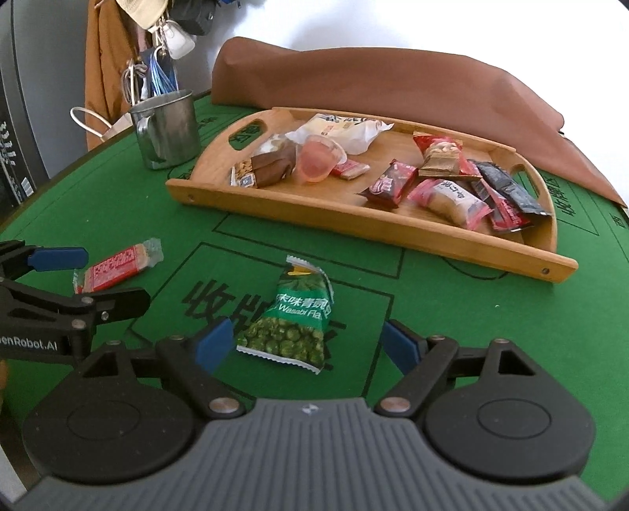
distance from camera to the spot at x=103, y=428 (inches)? Leave out the unit.
=> 1.6
What's the depth of the spot at x=501, y=240 in this frame (inches)? Leave out the unit.
=> 7.3
distance camera the spot at x=492, y=360
I need it in inches. Leave out the unit.
=> 2.8
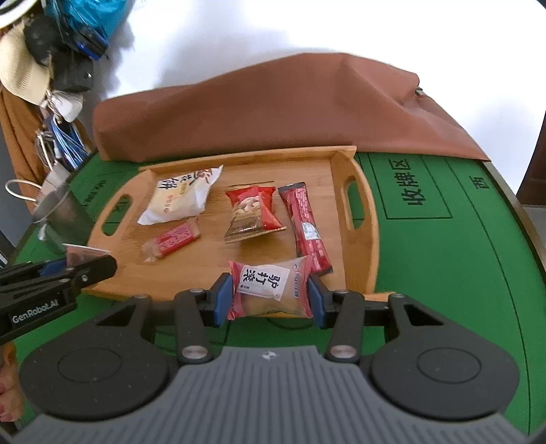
distance from camera to the spot at x=263, y=157 (inches)? Leave out the unit.
=> 15.2
What's the depth of the spot at x=240, y=169 in this frame (inches)? Leave out the unit.
=> 15.3
distance camera the spot at x=217, y=224
I need it in inches. Leave out the unit.
=> 12.4
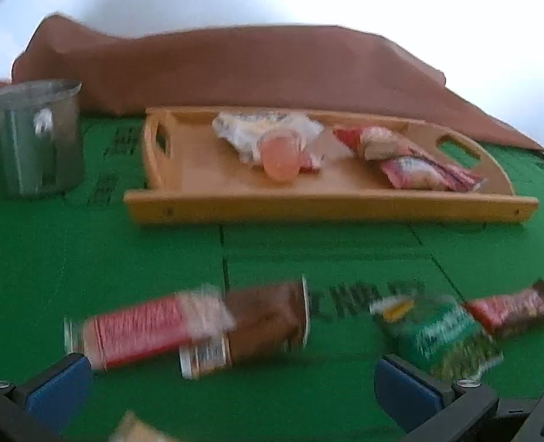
distance from camera to the spot at x=272, y=193 (inches)? Leave out the unit.
=> 12.8
What's the depth of the spot at x=432, y=258 in this frame (inches)? Leave out the unit.
=> 12.6
distance camera the spot at x=475, y=155
I need it in inches. Leave out the unit.
=> 18.2
